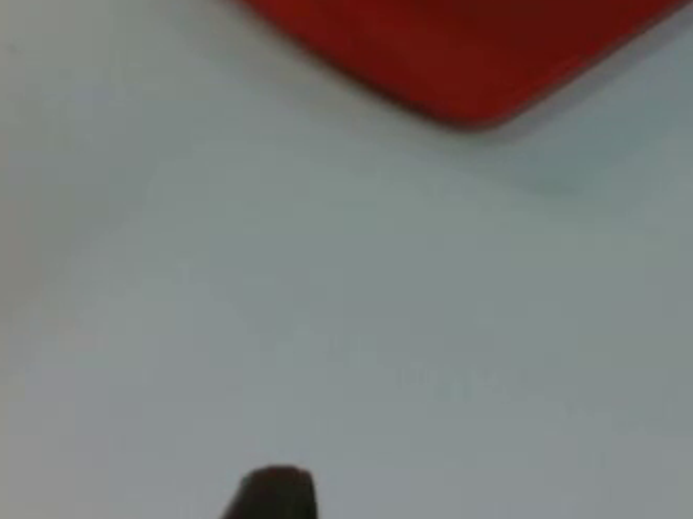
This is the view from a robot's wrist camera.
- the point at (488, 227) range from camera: 0.50 m
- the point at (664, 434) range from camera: 0.44 m
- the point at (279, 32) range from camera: 0.58 m
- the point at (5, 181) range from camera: 0.53 m
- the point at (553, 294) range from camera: 0.48 m
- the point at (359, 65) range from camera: 0.55 m
